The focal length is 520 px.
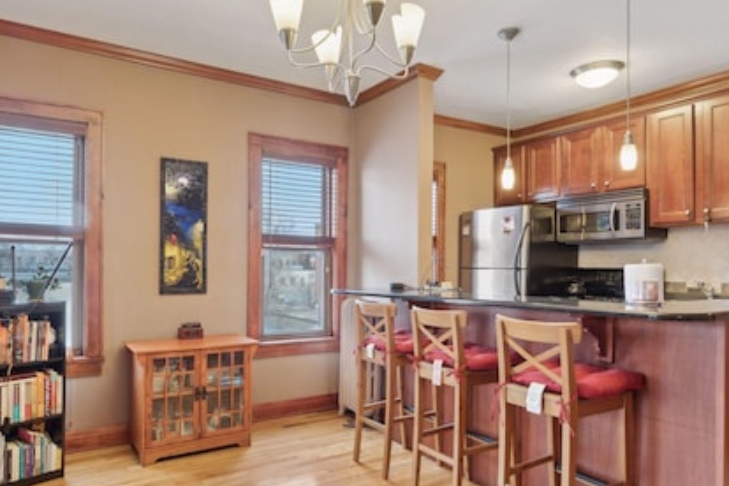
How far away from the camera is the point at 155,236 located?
3.62 metres

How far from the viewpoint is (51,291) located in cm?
326

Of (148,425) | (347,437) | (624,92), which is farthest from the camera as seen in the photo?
(624,92)

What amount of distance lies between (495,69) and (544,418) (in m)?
2.63

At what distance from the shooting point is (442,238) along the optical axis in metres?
5.16

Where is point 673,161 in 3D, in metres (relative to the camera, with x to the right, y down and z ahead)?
(2.44, -0.63, 4.34)

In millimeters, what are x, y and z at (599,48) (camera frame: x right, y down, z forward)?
(1571, -1294, 3718)

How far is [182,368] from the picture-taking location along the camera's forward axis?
127 inches

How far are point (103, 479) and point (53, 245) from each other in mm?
1528

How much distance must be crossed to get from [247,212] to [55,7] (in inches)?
69.0

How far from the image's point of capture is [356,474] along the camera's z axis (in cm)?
295

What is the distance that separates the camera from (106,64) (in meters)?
3.50

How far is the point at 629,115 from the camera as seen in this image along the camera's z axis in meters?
4.63

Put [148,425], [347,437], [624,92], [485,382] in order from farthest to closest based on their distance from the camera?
[624,92] > [347,437] > [148,425] > [485,382]

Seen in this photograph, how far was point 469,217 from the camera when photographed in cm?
512

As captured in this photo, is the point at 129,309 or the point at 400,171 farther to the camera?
the point at 400,171

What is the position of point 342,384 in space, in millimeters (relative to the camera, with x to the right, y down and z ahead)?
(-189, 1173, 4167)

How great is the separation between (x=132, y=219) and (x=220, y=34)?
4.47ft

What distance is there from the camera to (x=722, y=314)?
6.15ft

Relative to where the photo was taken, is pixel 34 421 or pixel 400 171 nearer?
pixel 34 421

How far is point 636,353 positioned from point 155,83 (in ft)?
11.2

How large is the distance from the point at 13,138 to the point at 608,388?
3596mm
